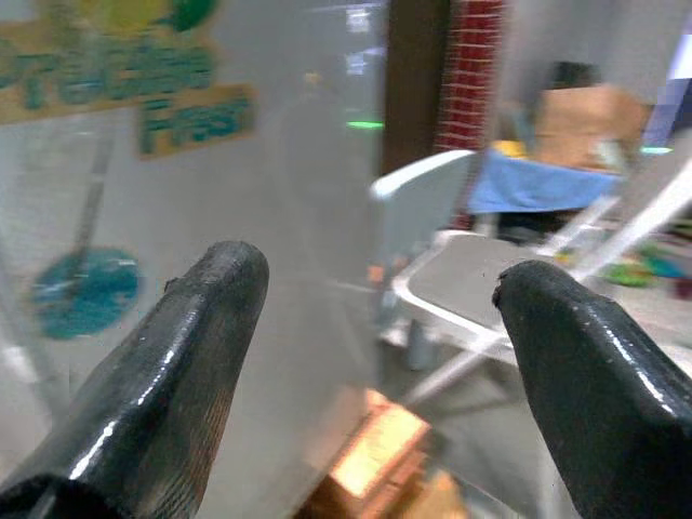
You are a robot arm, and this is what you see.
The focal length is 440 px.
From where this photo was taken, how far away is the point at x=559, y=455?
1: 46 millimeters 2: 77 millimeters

2

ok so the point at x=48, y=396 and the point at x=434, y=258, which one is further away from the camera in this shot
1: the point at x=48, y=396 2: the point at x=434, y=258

2

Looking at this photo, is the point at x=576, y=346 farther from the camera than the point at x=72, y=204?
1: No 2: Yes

1

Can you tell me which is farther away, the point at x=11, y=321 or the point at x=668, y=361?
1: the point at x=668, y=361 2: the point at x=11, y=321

2

